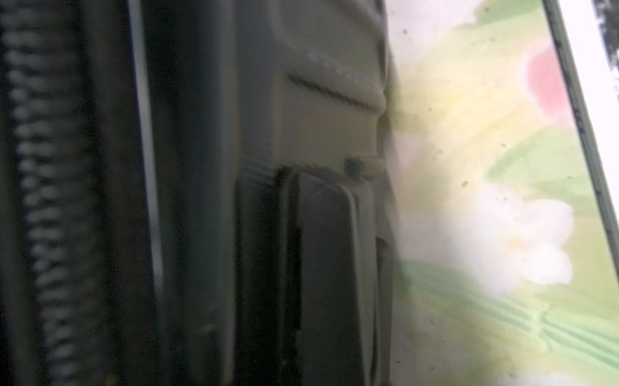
Prompt: So which is further, the spot at pixel (439, 229) or the spot at pixel (581, 205)?
Response: spot at pixel (439, 229)

Prompt: How far apart, point to point, are the spot at pixel (501, 40) and the spot at pixel (521, 22) in cm?
Response: 0.8

Prompt: Find the distance between the spot at pixel (572, 166) and the camera. (Unit: cm)
Response: 11.1

Prompt: What's the distance to the spot at pixel (521, 22) from the camera position in cm?
Response: 11.8

